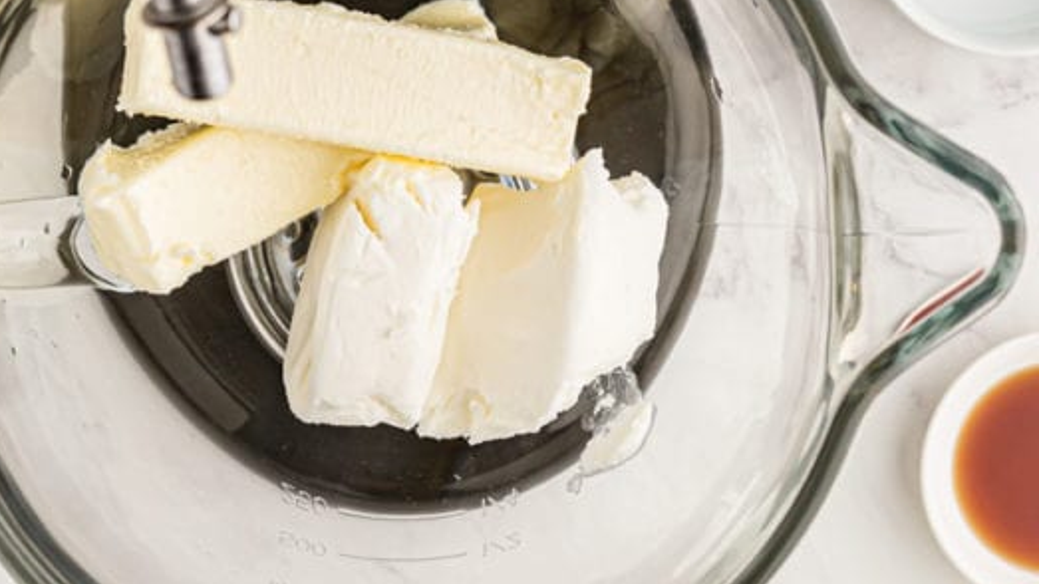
What's the real length of the stick of butter at (376, 88), longest dimension?
(A) 54 mm (B) 11 mm (C) 118 mm (D) 25 mm
(C)
Set the gripper width for the stick of butter at (376, 88): how wide is it?
(A) 71 mm (B) 34 mm
(B)
